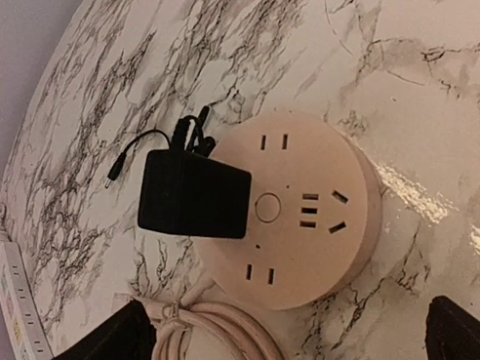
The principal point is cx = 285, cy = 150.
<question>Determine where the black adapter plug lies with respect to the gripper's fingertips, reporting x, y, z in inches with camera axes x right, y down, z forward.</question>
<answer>-1.5, -1.4, 1.4</answer>
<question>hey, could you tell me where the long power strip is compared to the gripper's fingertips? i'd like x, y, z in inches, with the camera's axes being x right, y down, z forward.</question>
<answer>-12.2, 7.2, 6.9</answer>
